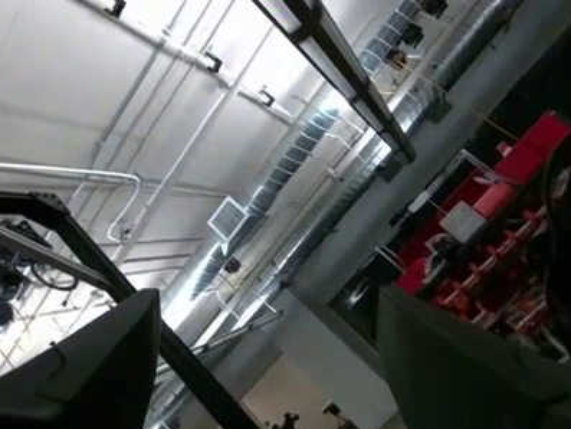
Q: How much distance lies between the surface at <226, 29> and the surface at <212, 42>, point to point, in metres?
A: The distance of the surface at <226, 29> from the surface at <212, 42> is about 0.13 metres.
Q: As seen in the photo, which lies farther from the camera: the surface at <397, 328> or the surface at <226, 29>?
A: Between the surface at <397, 328> and the surface at <226, 29>, the one lying at greater depth is the surface at <226, 29>.
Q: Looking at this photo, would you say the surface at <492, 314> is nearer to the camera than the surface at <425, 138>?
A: yes
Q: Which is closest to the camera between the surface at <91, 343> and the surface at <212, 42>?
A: Looking at the surface at <91, 343> and the surface at <212, 42>, the camera sits closer to the surface at <91, 343>.
